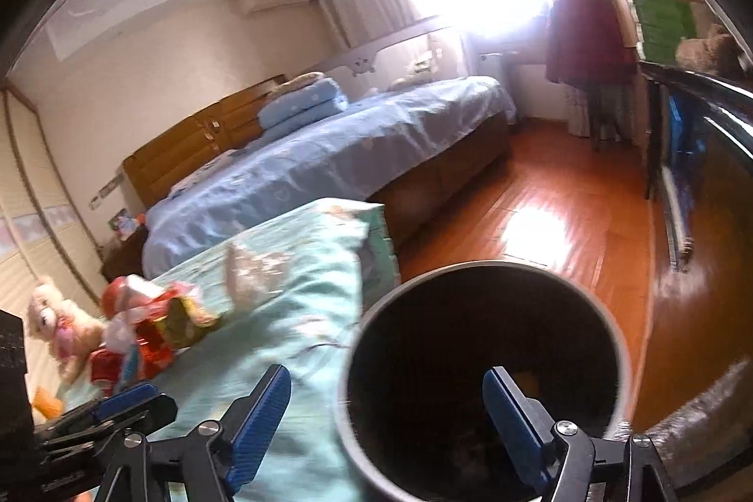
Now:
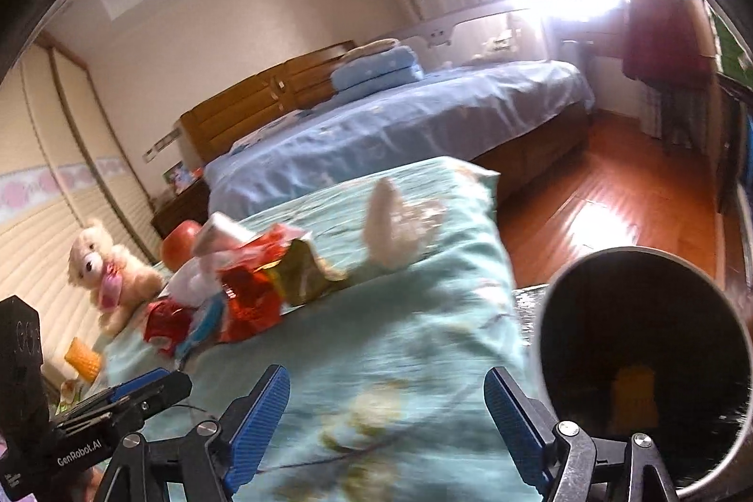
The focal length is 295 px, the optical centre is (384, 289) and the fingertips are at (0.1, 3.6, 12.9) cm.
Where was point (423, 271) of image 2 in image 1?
[263, 314]
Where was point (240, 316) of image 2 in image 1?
[149, 359]
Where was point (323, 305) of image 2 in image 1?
[198, 346]
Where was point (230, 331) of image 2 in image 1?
[145, 371]
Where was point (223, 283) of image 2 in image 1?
[136, 334]
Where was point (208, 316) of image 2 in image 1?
[130, 360]
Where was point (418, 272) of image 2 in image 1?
[257, 315]
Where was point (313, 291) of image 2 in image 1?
[196, 335]
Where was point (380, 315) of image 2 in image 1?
[233, 352]
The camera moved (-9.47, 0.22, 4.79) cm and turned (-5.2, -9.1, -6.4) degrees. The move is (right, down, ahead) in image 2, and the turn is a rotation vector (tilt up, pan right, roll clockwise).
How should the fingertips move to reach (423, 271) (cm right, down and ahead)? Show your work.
Match in image 1: (263, 314)
Lens distortion: too large to triangulate
Depth by eye ≈ 20.7 cm
Right of the camera = (x - centre x) · depth / focal length = (423 - 384) · 20.7 / 295 = 2.7 cm
Down from the camera = (y - centre y) · depth / focal length = (271 - 289) · 20.7 / 295 = -1.3 cm
Offset = (right, down, depth) - fingertips = (2.7, -1.3, 20.7) - (0.1, 3.6, 12.9) = (2.6, -4.9, 7.8) cm
Is that point where the fingertips would close? no
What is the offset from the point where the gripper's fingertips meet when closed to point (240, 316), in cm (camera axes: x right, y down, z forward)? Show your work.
Match in image 1: (149, 359)
Lens distortion: too large to triangulate
Depth by eye ≈ 22.0 cm
Right of the camera ≈ -11.8 cm
Down from the camera ≈ 2.2 cm
Offset = (right, down, depth) - fingertips = (-11.8, 2.2, 22.0) - (0.1, 3.6, 12.9) = (-11.9, -1.4, 9.1) cm
Is that point where the fingertips would close? no
